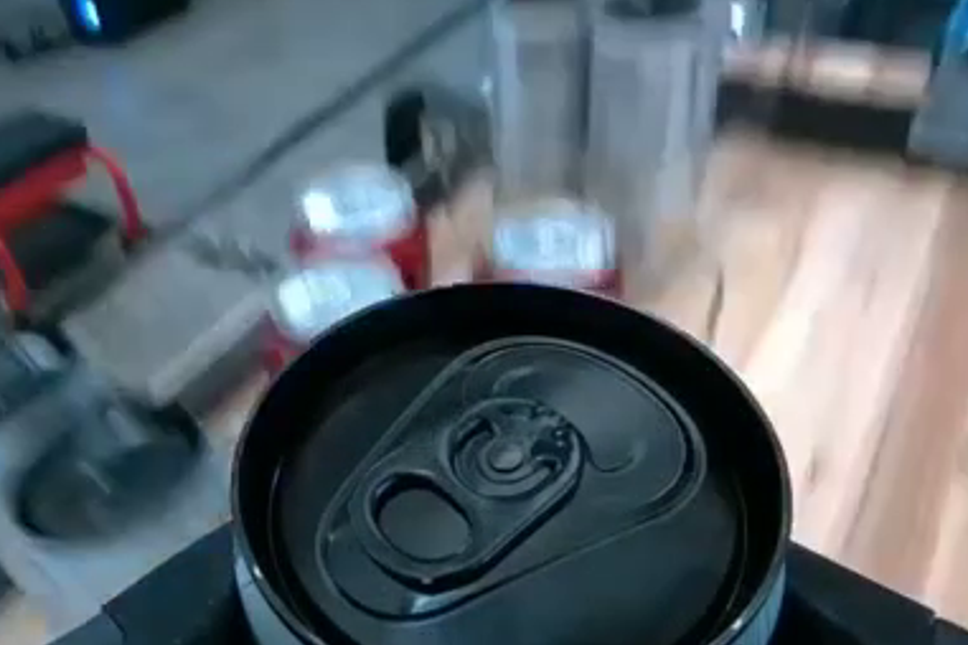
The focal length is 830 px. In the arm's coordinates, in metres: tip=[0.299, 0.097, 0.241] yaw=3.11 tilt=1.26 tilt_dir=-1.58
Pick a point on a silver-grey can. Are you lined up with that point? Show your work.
Silver-grey can: pixel (506, 542)
Going straight down, the gripper lands at: (495, 552)
Offset right in the picture ≈ 0.001 m
Offset up in the picture ≈ -0.018 m
Picture right, in the arm's axes = (cos(yaw), sin(yaw)) = (cos(3.11), sin(3.11)) = (-1.000, 0.032)
Picture up, in the arm's axes = (-sin(yaw), cos(yaw)) = (-0.032, -1.000)
Move = offset right · picture right + offset up · picture up = 0.001 · (-1.000, 0.032) + (-0.018) · (-0.032, -1.000) = (0.000, 0.018) m
Goal = tip + move = (0.299, 0.097) + (0.000, 0.018) = (0.299, 0.115) m
Distance to move = √(0.000² + 0.018²) = 0.018 m
Lined up (within 0.02 m)? 0.018 < 0.02, so yes
